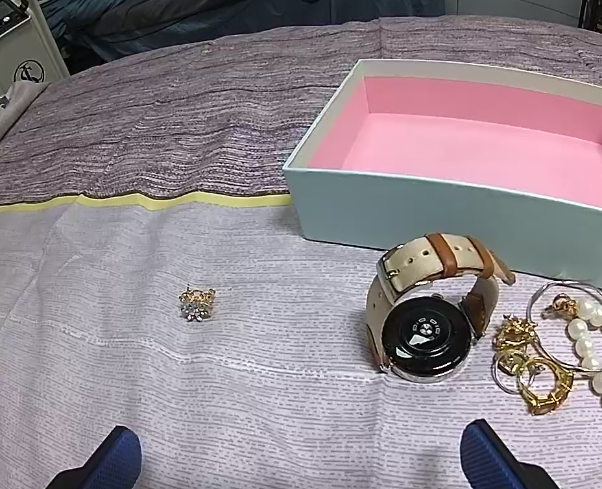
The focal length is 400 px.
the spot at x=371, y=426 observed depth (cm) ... 14.2
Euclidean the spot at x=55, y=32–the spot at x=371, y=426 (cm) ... 196.8
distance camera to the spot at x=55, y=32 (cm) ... 135.6
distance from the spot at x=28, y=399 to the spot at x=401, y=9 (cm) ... 109.7
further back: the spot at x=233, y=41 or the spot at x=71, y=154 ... spot at x=233, y=41
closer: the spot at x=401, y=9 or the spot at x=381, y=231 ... spot at x=381, y=231
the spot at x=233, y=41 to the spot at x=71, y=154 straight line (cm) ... 28.9
